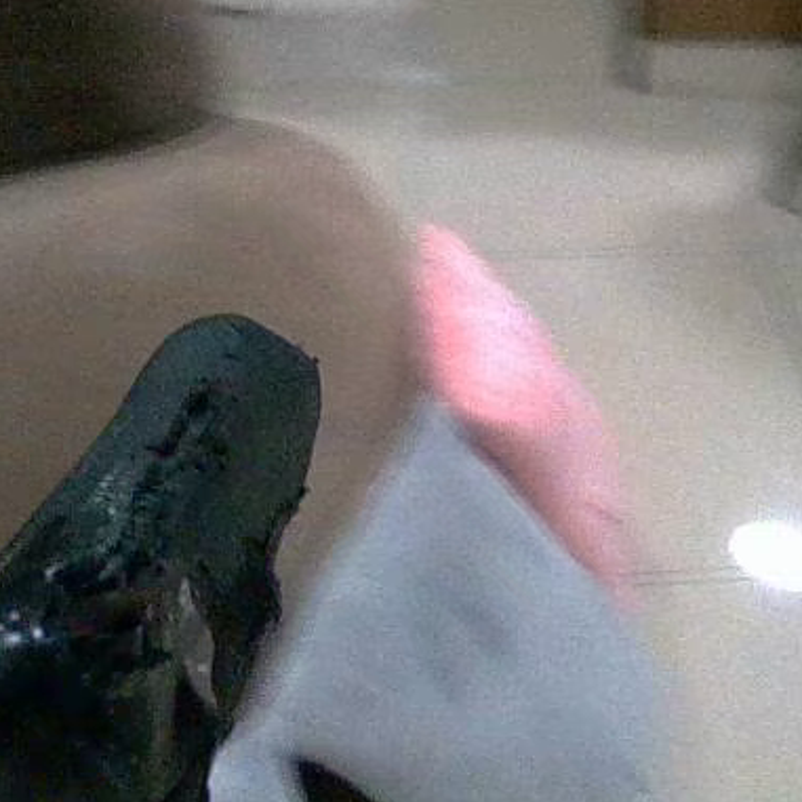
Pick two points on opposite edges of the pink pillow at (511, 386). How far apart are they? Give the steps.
True size ≈ 32.2 cm
Edge pixels: (415, 268), (620, 521)
Apparent size = √((620 − 415)² + (521 − 268)²) = 326 px
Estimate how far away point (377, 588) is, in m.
0.554
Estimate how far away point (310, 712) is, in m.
0.504
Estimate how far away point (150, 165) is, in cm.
84.0
